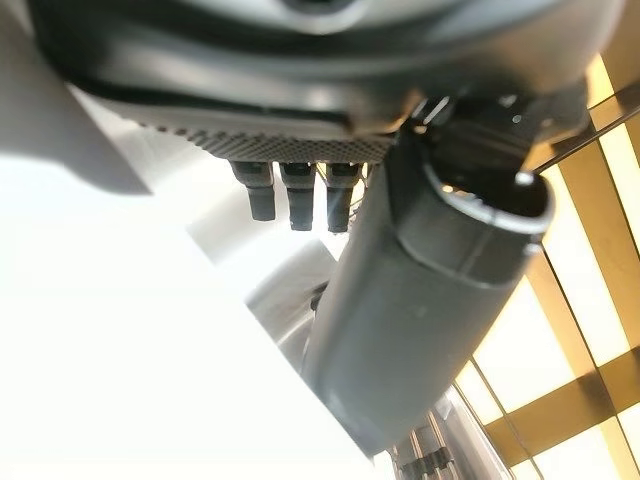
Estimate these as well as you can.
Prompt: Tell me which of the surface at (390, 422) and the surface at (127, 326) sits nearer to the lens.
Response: surface at (390, 422)

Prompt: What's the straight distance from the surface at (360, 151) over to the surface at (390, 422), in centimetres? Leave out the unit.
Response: 7.0

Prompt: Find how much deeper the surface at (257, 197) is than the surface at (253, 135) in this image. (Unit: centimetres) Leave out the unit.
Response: 7.8

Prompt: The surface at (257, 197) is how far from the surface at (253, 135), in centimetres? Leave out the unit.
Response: 8.0

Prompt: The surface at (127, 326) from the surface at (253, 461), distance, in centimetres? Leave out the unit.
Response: 6.7

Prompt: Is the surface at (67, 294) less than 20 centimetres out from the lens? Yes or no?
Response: Yes

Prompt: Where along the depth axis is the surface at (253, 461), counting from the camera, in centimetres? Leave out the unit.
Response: 6.5

